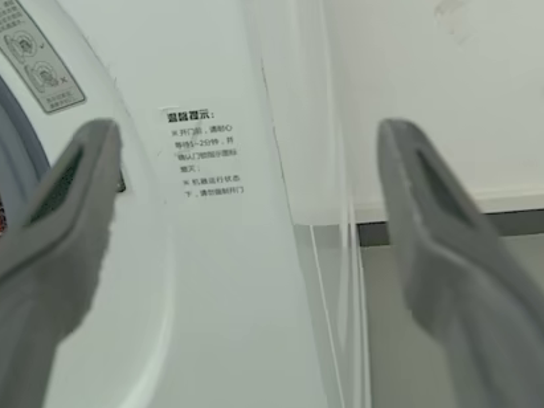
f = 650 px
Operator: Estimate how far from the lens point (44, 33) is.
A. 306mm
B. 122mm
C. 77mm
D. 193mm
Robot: A
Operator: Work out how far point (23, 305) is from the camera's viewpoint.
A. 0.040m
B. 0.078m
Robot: B
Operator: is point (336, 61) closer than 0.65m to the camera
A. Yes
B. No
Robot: B
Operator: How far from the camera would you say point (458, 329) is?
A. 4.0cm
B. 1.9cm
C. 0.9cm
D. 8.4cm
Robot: D
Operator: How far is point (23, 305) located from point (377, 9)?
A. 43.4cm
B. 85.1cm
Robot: B
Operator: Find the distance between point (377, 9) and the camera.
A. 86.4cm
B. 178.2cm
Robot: A
